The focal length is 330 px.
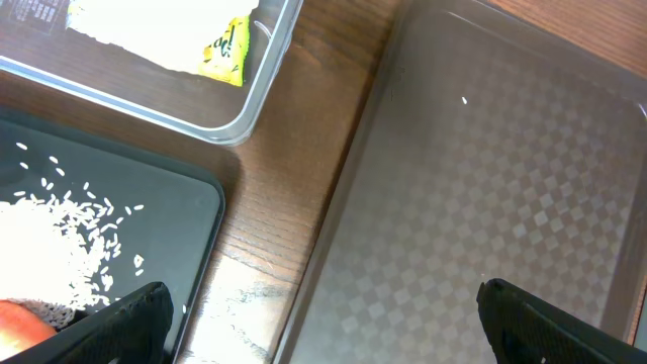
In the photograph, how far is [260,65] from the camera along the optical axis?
0.881ft

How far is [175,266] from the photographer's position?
25.0 centimetres

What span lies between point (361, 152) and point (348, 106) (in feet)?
0.133

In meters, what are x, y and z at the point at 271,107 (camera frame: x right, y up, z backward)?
(-0.045, 0.062, -0.271)

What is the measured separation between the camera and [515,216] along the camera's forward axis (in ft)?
0.973

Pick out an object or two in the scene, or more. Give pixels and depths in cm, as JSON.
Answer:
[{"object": "wrapper", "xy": [227, 46], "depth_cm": 24.2}]

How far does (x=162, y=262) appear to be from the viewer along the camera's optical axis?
249 mm

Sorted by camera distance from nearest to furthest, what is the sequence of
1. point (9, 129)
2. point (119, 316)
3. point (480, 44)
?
1. point (119, 316)
2. point (9, 129)
3. point (480, 44)

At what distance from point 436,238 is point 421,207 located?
30 millimetres

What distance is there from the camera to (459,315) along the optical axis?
0.285m

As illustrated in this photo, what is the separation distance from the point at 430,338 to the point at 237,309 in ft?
0.540

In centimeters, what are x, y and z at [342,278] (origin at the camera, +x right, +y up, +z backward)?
(1.4, -8.0, -27.2)

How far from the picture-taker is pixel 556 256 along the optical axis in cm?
30.1

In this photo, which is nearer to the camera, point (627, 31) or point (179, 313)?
point (179, 313)

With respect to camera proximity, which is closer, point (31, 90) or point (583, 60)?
point (31, 90)

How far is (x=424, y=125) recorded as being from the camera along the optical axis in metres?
0.288

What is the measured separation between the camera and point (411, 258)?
11.06 inches
